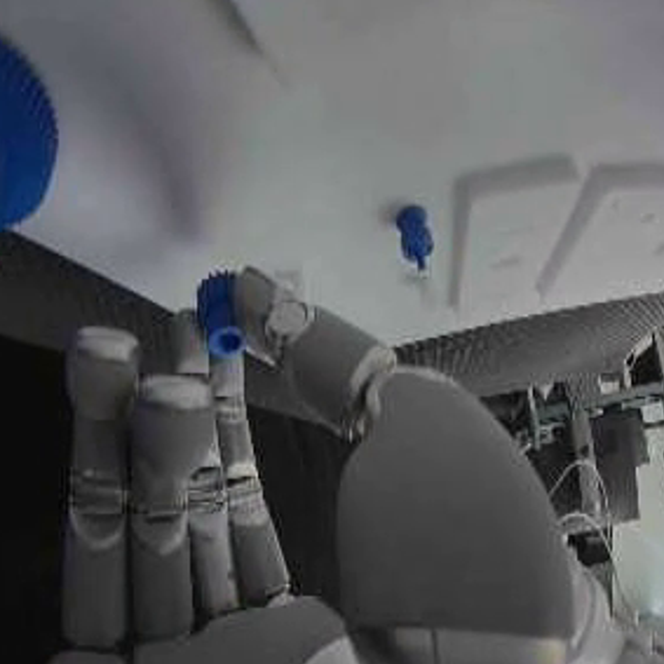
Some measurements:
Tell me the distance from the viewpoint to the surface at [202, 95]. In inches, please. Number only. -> 3.1
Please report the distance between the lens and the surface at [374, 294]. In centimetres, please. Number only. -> 20.1
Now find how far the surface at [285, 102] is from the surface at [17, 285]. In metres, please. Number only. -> 0.155
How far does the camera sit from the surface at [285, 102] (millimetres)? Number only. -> 87
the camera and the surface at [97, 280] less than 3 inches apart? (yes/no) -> No
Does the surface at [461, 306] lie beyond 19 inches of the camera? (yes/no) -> No
